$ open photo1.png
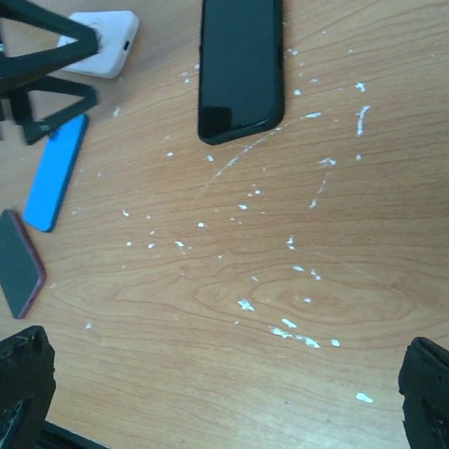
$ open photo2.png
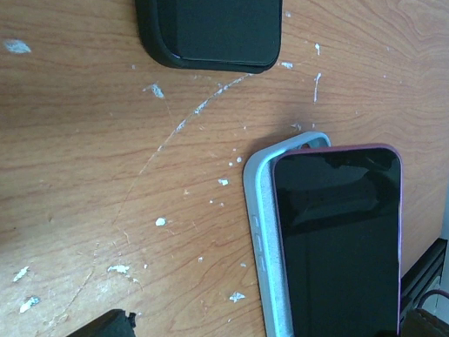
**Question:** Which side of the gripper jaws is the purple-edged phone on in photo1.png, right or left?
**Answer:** left

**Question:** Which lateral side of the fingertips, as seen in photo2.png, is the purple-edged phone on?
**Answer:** right

